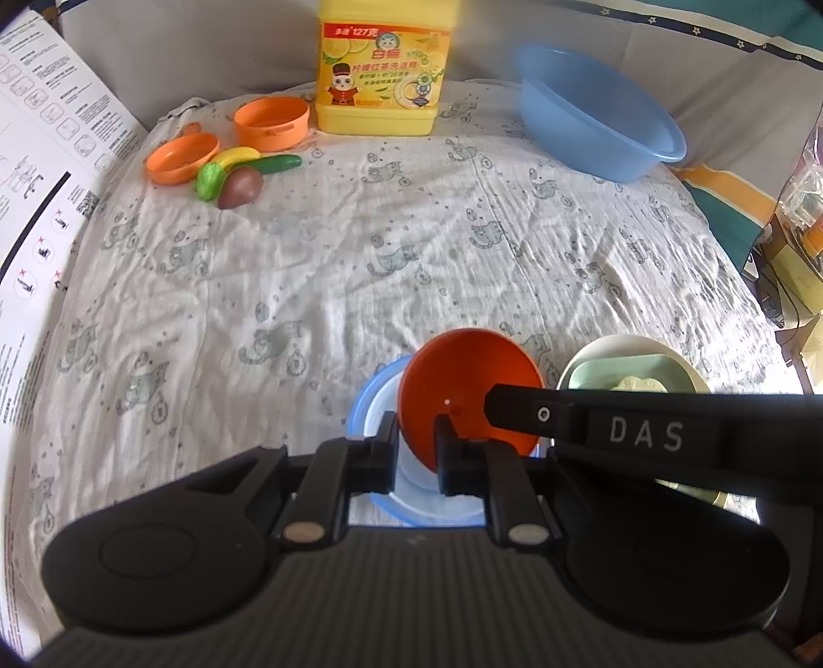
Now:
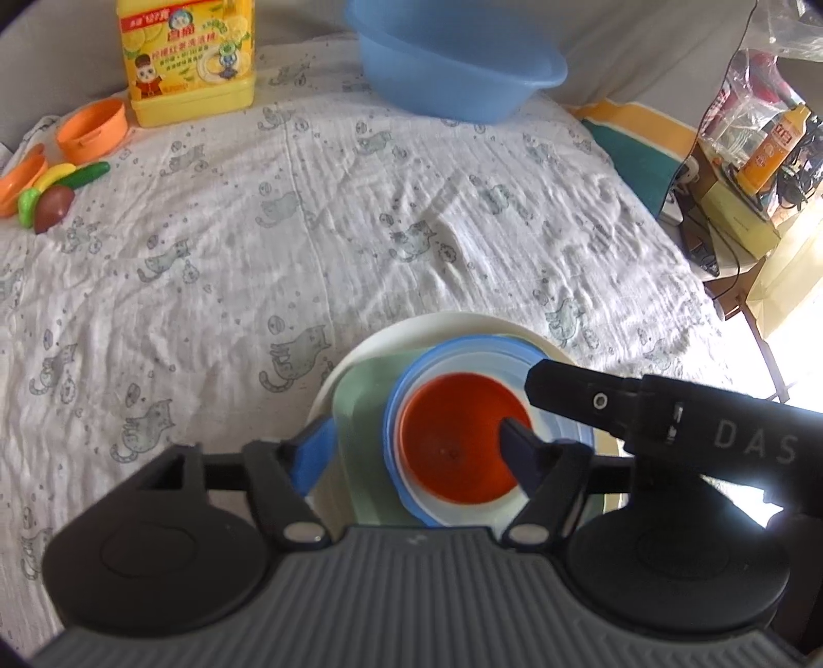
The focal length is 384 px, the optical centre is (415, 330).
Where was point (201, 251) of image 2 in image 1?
[428, 258]
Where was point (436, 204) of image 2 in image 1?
[601, 250]
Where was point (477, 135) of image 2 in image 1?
[617, 193]
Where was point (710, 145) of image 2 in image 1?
[780, 208]
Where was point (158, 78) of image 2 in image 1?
[354, 90]
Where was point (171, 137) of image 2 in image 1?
[364, 148]
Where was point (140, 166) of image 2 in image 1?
[336, 168]
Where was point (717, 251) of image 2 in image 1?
[783, 305]
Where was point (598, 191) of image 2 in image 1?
[703, 250]
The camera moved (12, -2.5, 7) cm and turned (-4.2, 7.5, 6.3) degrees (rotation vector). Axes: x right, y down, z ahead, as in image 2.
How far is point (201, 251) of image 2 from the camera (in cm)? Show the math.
Same point in image 1: (428, 258)
Lens distortion: too large to triangulate
Estimated depth ≈ 24.9 cm
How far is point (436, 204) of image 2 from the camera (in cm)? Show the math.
Same point in image 1: (601, 250)
Lens distortion: too large to triangulate
Estimated depth ≈ 31.4 cm
